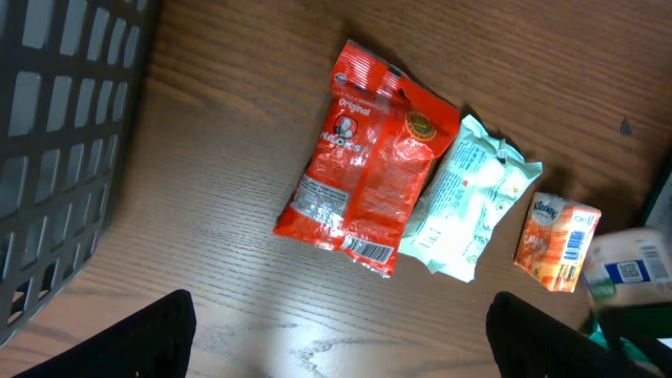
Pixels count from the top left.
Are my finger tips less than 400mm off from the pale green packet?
yes
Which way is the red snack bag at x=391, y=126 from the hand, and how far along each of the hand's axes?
41mm to the right / 1mm up / 184mm forward
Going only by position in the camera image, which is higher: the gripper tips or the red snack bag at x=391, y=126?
the red snack bag at x=391, y=126
